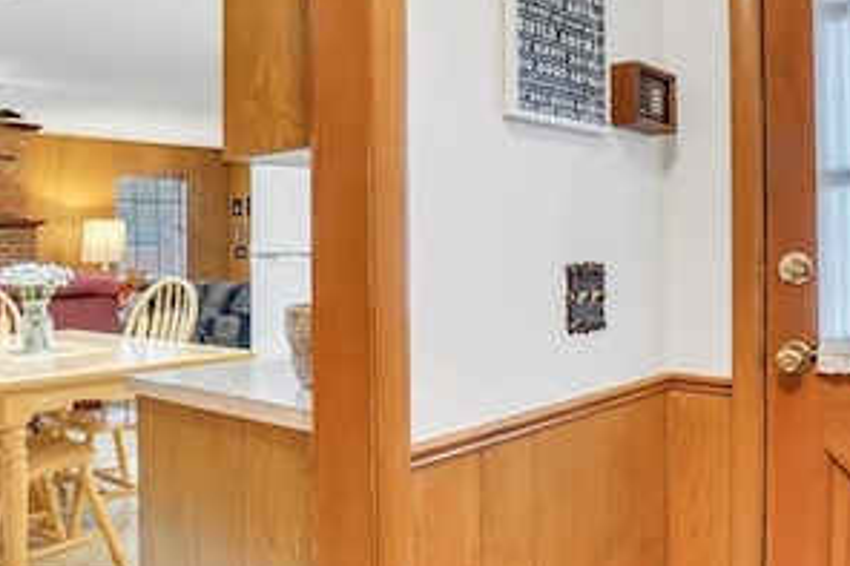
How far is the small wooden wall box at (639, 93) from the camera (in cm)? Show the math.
Endpoints: (643, 62), (644, 135)
Real size ≈ 14.8 cm
Size in the image = sqrt((644 - 643)^2 + (135 - 62)^2) = 73 px
Focal length ≈ 800 px
Distance from the camera = focal length * real size / size in the image = 800 * 14.8 / 73 = 162.2 cm
